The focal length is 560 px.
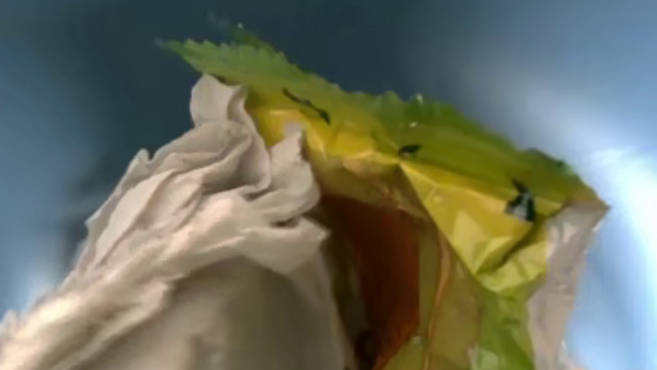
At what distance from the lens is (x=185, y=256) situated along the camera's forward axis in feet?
0.27

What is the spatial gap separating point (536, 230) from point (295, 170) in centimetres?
3.8

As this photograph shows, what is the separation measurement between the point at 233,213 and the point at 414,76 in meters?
0.05

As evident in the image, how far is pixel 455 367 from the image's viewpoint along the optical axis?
0.08 m

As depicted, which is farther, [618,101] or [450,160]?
[618,101]

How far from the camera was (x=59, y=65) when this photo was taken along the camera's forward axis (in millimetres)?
115

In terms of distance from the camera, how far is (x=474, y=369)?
7.9cm

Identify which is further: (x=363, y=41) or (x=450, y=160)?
(x=363, y=41)

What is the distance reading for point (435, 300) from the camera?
83mm

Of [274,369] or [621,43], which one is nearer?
[274,369]

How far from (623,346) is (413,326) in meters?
0.06

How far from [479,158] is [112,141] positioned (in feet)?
0.24

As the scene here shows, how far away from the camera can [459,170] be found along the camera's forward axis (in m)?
0.09

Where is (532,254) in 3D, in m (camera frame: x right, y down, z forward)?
(0.031, 0.010, 0.081)

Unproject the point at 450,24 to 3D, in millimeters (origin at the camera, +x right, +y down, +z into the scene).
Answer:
(24, -31, 111)

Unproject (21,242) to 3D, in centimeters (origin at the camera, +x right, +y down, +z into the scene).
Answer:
(-6.4, 1.2, 11.9)

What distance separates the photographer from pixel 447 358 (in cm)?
8.0

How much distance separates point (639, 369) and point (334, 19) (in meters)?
0.10

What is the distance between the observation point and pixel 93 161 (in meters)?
0.12

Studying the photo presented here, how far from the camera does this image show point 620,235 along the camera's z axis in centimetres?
11.2

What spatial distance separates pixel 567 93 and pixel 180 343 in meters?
0.09
